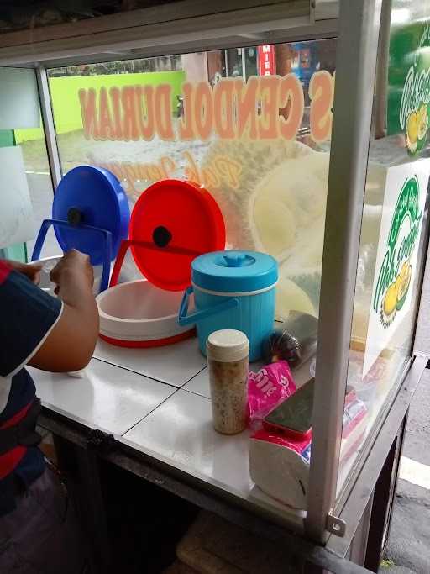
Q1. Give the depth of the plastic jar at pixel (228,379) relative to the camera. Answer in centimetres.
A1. 131.9 centimetres

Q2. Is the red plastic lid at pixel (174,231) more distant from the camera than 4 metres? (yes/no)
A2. no

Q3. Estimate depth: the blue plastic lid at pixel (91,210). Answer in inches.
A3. 75.7 inches

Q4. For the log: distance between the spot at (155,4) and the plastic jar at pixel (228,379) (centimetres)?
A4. 75.4 centimetres

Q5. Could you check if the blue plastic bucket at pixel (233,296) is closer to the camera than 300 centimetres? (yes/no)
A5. yes

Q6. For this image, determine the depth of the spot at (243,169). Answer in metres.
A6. 1.711 metres

